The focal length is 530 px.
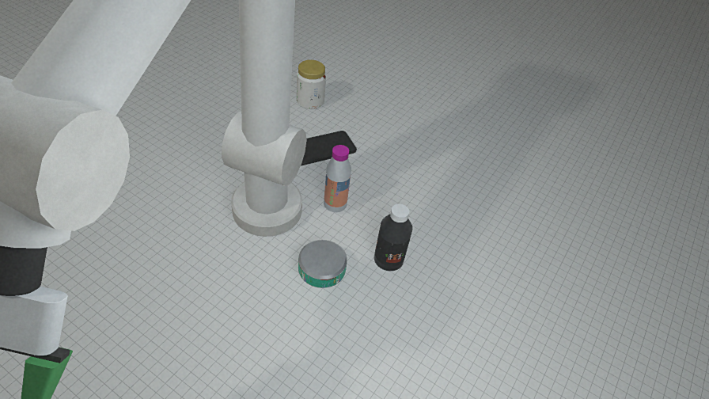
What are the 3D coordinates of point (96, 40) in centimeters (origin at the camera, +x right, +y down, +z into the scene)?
(-21.0, -13.0, 43.1)

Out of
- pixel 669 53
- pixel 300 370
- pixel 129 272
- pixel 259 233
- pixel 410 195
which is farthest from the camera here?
pixel 669 53

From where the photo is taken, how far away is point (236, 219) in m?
0.980

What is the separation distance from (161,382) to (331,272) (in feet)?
1.012

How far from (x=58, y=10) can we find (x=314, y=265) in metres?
1.104

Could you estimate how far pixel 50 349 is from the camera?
1.488 ft

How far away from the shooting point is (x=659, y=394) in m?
0.842

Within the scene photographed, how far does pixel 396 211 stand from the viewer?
0.873 metres

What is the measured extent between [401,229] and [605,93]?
0.870m

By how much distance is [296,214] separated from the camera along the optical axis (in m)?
0.983

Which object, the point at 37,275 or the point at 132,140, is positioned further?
the point at 132,140

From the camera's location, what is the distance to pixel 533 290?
957 millimetres

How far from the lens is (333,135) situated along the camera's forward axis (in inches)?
46.49

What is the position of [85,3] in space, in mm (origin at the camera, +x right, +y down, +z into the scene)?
(-224, -163, 439)

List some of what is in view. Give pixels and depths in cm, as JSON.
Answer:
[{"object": "bottle", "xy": [337, 180], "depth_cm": 97.2}, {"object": "jar", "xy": [311, 84], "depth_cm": 119.3}, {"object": "can", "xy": [322, 264], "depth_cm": 90.8}]

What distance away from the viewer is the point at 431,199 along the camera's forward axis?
3.569 feet

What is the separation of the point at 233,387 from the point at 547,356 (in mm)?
505

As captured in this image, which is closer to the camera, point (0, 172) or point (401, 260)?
point (0, 172)
